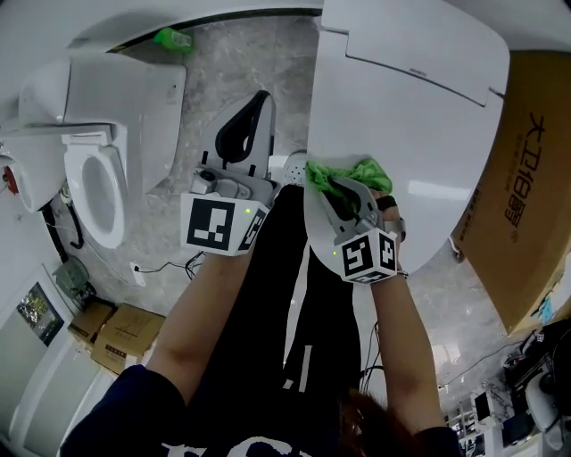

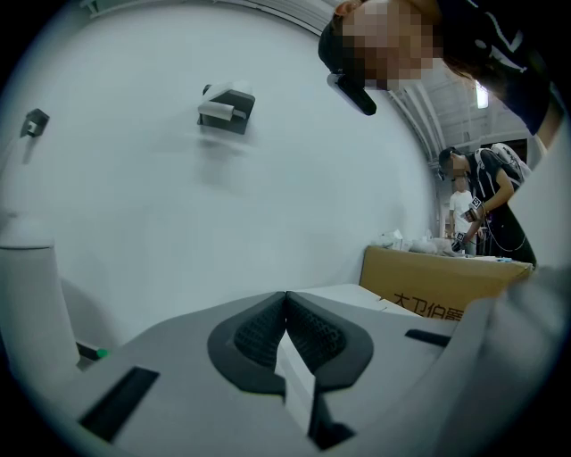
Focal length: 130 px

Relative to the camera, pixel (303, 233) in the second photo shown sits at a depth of 553 mm.
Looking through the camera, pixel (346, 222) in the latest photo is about 655 mm away.
